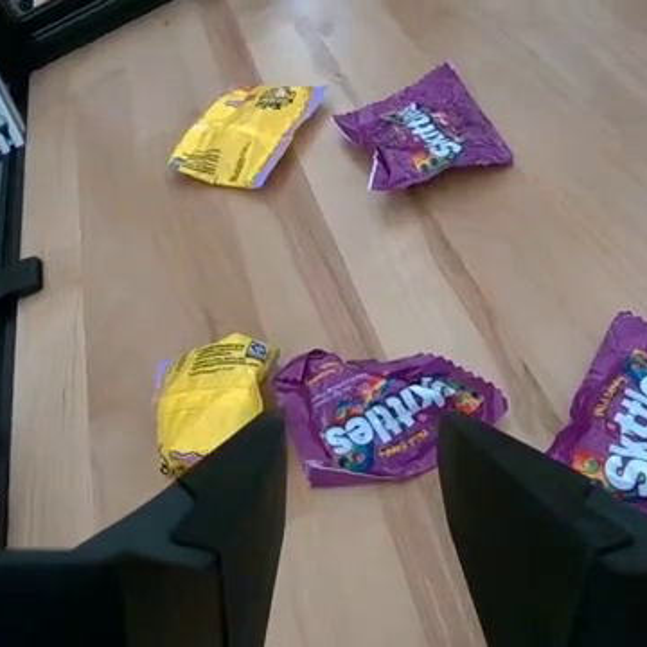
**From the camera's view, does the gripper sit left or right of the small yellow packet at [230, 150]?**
Right.

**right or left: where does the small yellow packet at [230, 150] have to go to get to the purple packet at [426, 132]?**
Right.

